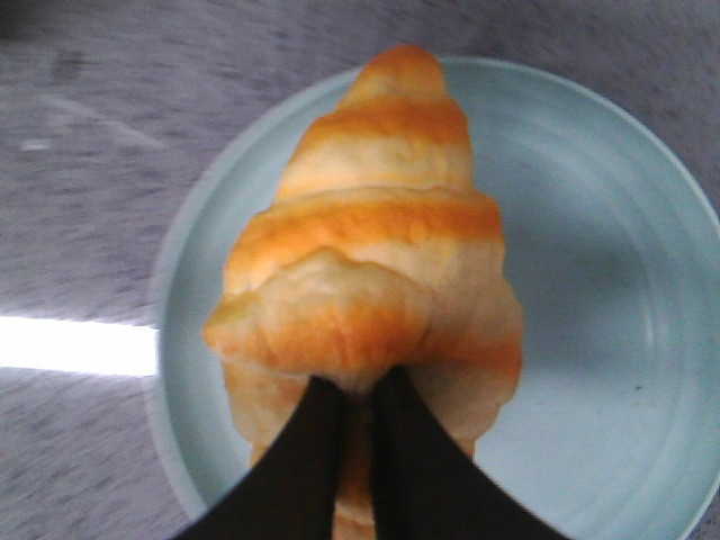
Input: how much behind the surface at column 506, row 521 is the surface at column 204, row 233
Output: It's 4.5 inches deeper.
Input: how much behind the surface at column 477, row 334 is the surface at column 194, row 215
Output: It's 2.2 inches deeper.
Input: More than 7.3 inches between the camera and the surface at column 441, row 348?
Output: No.
